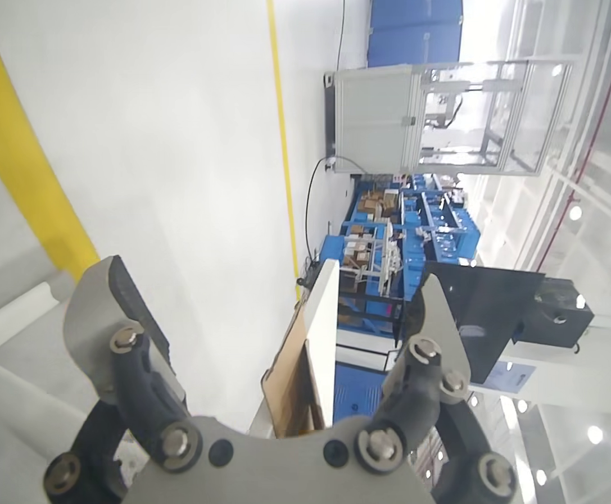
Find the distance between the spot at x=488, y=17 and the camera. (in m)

4.26

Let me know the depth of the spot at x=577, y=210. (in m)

4.74

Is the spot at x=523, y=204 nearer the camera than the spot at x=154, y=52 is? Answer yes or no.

No.

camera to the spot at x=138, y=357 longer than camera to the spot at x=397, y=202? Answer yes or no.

No.

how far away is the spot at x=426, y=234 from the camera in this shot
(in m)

4.25

